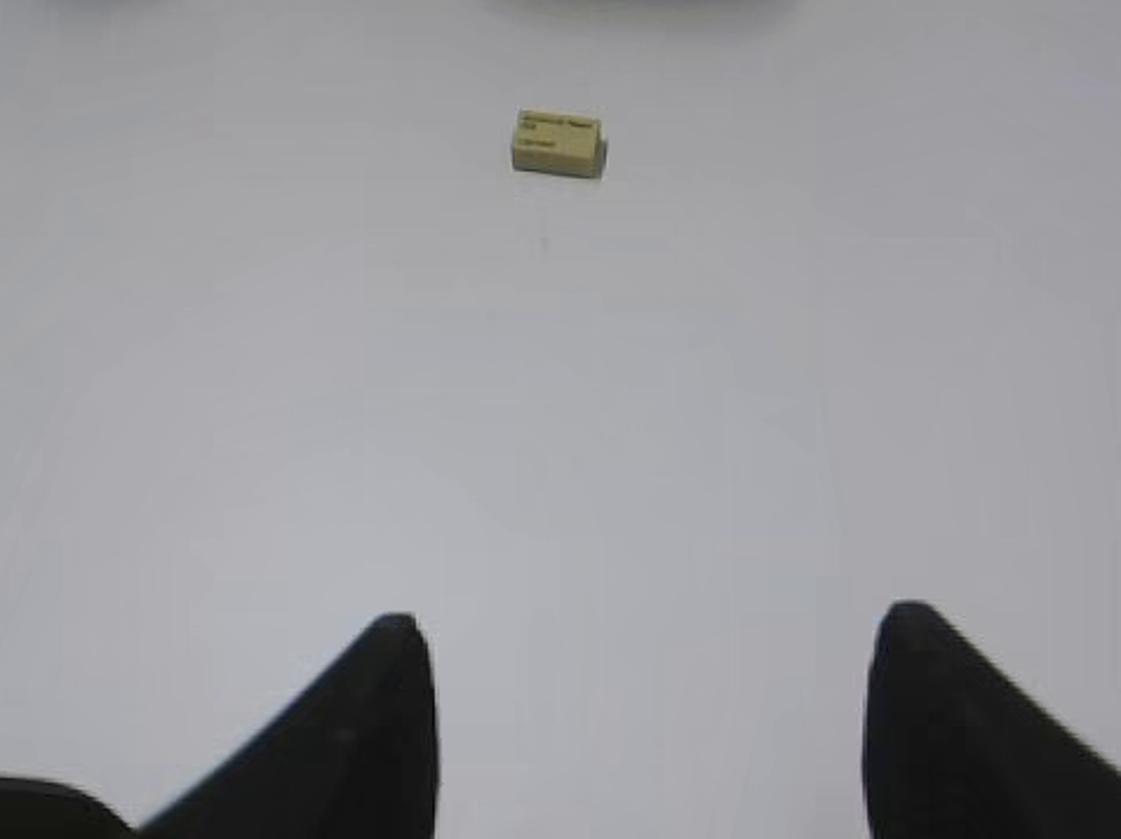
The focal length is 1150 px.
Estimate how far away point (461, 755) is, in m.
0.33
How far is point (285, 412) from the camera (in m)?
0.38
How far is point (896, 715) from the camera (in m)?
0.11
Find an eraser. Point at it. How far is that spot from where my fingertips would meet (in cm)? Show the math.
Where the fingertips would meet: at (659, 698), depth ≈ 12.1 cm
Eraser: at (553, 142), depth ≈ 43.5 cm
Forward = object depth − fingertip depth = 43.5 − 12.1 = 31.4 cm
Right of the fingertips ≈ -4.3 cm
Down from the fingertips ≈ -14.4 cm
Distance = √(forward² + right² + down²) = √(31.4² + (-4.3)² + (-14.4)²) = 34.8 cm
